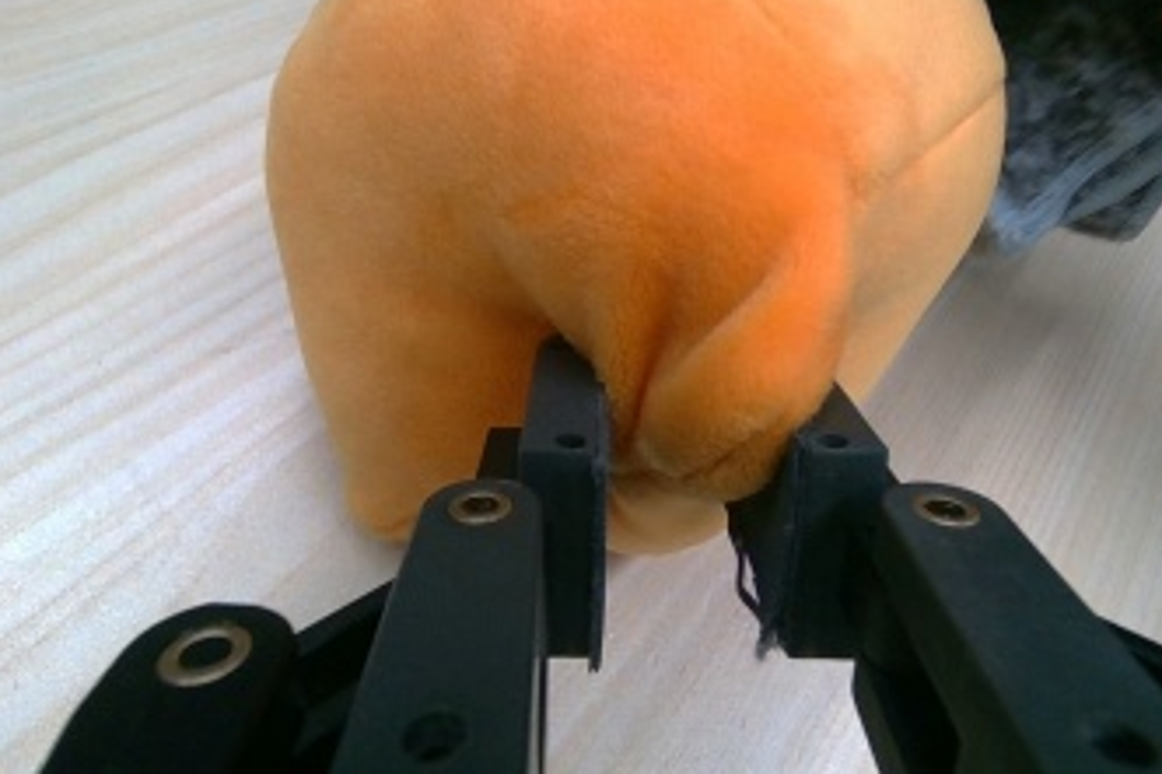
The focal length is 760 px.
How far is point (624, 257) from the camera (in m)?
0.08
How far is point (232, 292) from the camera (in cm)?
16.8
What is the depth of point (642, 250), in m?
0.08
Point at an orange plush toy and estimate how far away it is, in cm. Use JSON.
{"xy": [635, 141], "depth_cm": 7.4}
